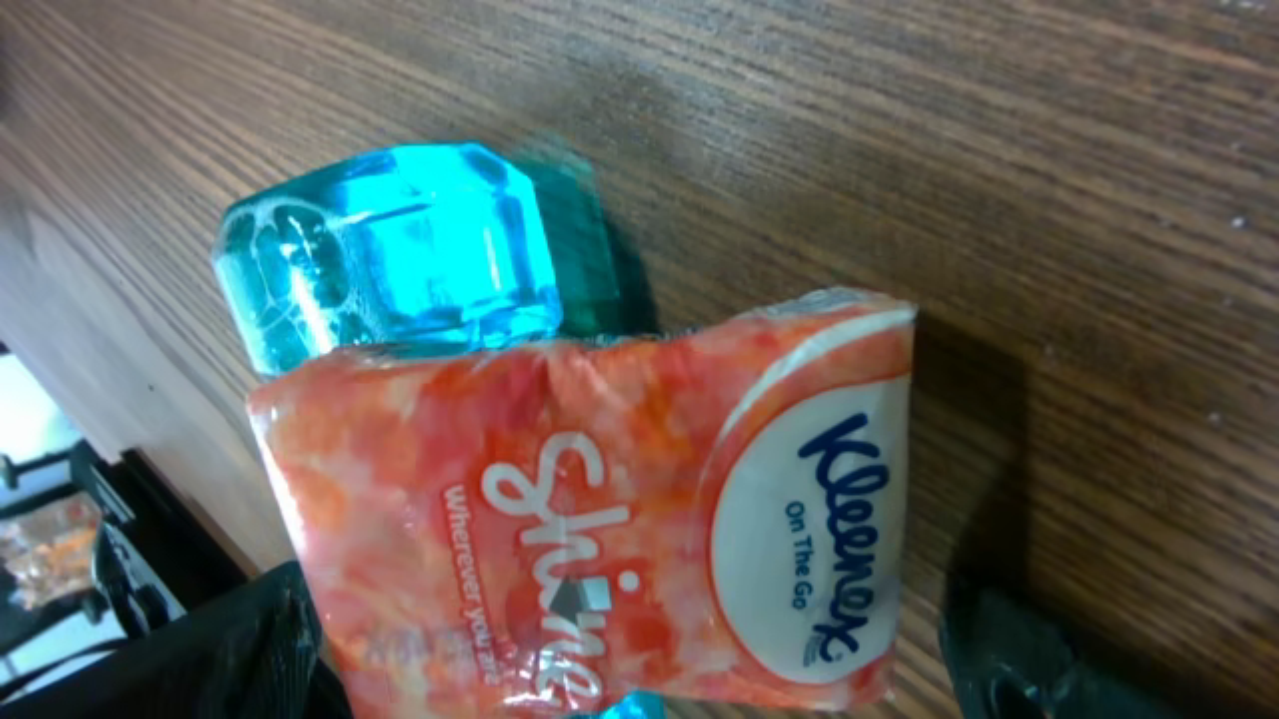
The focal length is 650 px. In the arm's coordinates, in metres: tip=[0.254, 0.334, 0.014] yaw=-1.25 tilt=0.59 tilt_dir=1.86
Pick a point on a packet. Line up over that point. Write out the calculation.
Packet: pixel (596, 520)
Where the gripper would land: (632, 595)
Offset right in the image ≈ 0.005 m (measured parallel to the ground, though from here the point appears left of the landing spot)
Offset up in the image ≈ 0.026 m
Image right, in the arm's axes = (cos(yaw), sin(yaw)) = (cos(-1.25), sin(-1.25)) = (0.315, -0.949)
Image up, in the arm's axes = (-sin(yaw), cos(yaw)) = (0.949, 0.315)
Move = offset right × image right + offset up × image up = 0.005 × (0.315, -0.949) + 0.026 × (0.949, 0.315) = (0.026, 0.003) m
Goal = tip + move = (0.254, 0.334) + (0.026, 0.003) = (0.280, 0.337) m
Length of the move = √(0.026² + 0.003²) = 0.026 m
Lined up before moving (within 0.02 m)? 0.026 ≥ 0.02, so no
